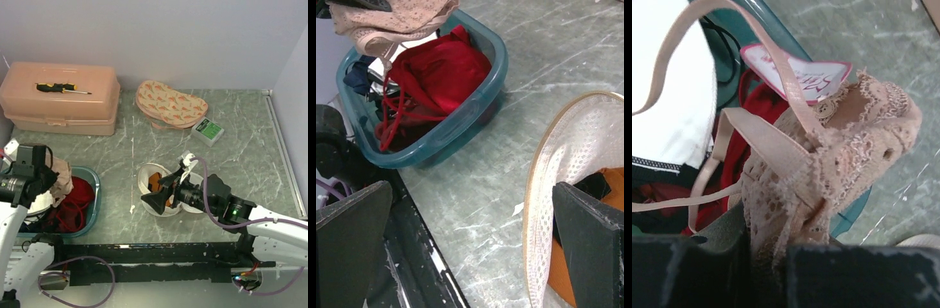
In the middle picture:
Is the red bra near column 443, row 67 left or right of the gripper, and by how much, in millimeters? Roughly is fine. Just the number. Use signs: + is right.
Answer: -49
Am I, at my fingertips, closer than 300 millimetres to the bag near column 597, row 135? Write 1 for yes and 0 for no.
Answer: 1
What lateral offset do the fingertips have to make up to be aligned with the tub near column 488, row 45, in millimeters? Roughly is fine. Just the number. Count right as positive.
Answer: 12
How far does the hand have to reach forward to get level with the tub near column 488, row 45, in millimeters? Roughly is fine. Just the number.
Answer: 292
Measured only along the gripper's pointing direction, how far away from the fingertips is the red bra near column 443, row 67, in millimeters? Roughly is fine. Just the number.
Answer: 253
